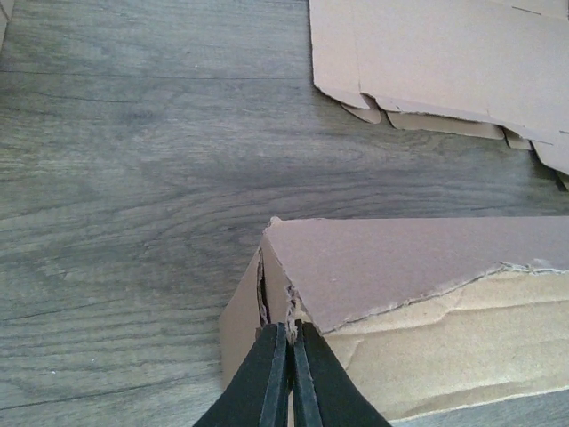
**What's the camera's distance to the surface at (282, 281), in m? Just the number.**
0.100

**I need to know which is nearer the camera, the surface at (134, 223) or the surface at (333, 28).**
surface at (134, 223)

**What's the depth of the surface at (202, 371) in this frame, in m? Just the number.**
0.265

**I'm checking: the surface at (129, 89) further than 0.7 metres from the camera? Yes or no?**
No

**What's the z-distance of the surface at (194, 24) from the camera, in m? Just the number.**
0.399

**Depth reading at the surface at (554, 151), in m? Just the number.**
0.458

